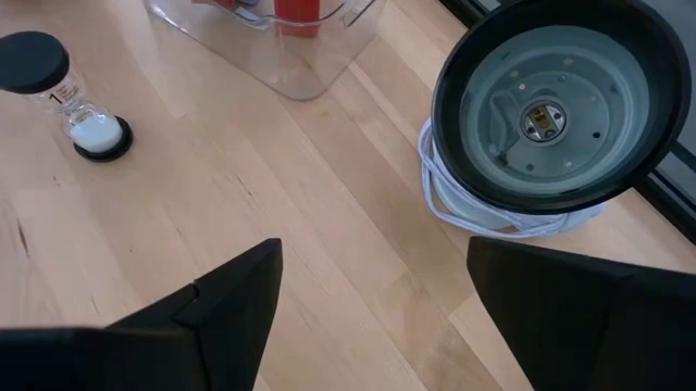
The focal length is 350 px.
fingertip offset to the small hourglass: 205 millimetres to the left / 49 millimetres up / 135 millimetres forward
